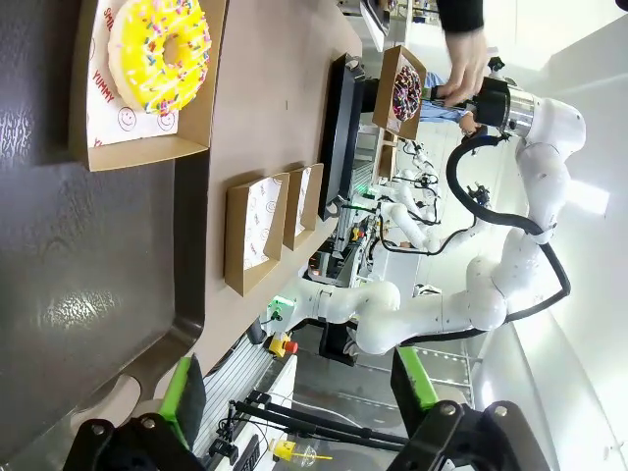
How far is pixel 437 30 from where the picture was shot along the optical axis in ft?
12.117

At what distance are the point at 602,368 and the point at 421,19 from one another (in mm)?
4212

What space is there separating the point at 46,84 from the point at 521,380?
12.603ft

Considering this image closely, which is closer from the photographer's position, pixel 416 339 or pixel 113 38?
pixel 113 38

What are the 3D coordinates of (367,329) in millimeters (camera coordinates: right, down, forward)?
(173, 254, 1008)

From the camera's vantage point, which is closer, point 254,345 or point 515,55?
point 254,345

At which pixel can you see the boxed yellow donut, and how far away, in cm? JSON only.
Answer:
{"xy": [137, 68], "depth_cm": 18.1}

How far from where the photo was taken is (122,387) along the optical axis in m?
0.268

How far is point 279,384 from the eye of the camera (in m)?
1.210

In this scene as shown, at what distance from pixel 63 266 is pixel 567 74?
440.8 centimetres

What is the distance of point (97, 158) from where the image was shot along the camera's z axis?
0.184 meters

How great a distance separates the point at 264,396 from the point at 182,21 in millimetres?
1120

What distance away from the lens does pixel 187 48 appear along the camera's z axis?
219mm

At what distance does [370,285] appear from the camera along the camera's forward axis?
111.2cm

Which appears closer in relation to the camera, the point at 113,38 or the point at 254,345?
the point at 113,38

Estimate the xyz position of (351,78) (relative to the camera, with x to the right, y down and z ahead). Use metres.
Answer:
(0.113, -0.424, 0.853)

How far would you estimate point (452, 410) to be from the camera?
0.089 m

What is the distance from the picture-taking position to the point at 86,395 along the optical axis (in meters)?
0.230
